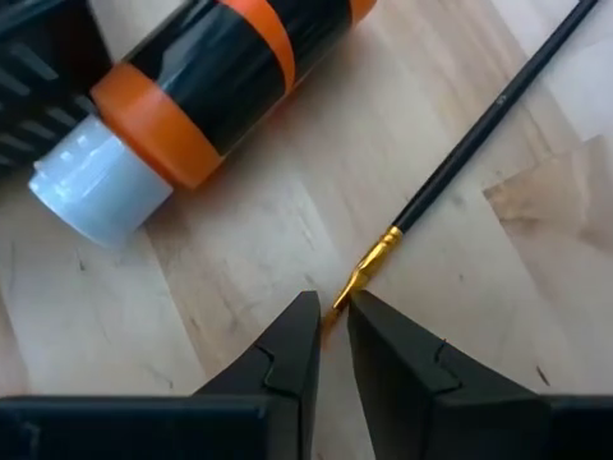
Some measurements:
**Question:** Seen from the reverse side of a transparent slide of this photo, which side of the thin dark-handled paintbrush at pixel (468, 146) is the paint tube at pixel (193, 70) on: right or left?
**Answer:** Right

**Question:** Suppose the image is mirrored across its vertical midline. Is the thin dark-handled paintbrush at pixel (468, 146) then right or left of centre?
**Answer:** Left

**Question:** If you swept your gaze across the photo from one side edge to the other, which edge, left or right, should you start from to reach the paint tube at pixel (193, 70) as early as possible?
**Answer:** Left

